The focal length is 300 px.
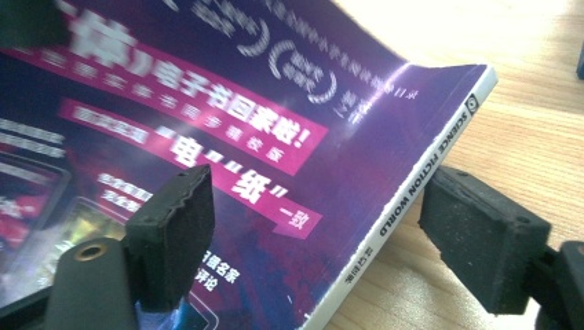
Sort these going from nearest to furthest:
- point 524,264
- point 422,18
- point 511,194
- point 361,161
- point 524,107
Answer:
1. point 524,264
2. point 361,161
3. point 511,194
4. point 524,107
5. point 422,18

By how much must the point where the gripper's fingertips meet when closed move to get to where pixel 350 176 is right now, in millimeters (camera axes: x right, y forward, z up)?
(11, -13, 3)

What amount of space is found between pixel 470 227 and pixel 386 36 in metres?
0.176

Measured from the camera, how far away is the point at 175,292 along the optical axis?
2.53 inches

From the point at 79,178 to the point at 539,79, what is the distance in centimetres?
21.6

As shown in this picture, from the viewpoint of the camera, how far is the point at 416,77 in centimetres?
11.2

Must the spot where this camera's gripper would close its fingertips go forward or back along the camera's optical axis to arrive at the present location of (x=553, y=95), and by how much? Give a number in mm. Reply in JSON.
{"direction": "forward", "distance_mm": 28}

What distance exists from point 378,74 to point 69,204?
0.132 metres

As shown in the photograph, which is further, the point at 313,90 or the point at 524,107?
the point at 524,107

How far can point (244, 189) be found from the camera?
112 mm

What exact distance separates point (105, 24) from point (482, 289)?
138 millimetres

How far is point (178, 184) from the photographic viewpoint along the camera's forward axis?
7.5cm

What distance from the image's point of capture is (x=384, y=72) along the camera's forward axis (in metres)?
0.122

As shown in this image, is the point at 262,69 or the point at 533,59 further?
the point at 533,59

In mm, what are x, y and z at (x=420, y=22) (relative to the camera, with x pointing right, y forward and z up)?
(88, 204, 97)

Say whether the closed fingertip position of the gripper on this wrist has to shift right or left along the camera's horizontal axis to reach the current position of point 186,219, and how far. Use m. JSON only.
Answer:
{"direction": "left", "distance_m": 0.033}

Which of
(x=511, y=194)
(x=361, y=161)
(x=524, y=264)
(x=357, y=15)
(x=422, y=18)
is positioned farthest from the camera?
(x=357, y=15)

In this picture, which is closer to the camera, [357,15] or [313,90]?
[313,90]

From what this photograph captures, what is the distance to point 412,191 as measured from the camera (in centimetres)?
7.9

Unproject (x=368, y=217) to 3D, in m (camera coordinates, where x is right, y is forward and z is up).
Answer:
(0.021, 0.080, -0.014)

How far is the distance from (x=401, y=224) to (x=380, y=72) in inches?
2.55

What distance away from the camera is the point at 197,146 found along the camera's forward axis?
0.128 metres

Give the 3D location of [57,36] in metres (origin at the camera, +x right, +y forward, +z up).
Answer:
(-0.075, 0.095, 0.041)

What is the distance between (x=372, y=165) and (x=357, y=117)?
0.099 ft

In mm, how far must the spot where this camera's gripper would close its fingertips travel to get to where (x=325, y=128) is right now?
23

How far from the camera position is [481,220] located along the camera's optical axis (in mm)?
64

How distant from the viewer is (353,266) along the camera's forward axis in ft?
0.245
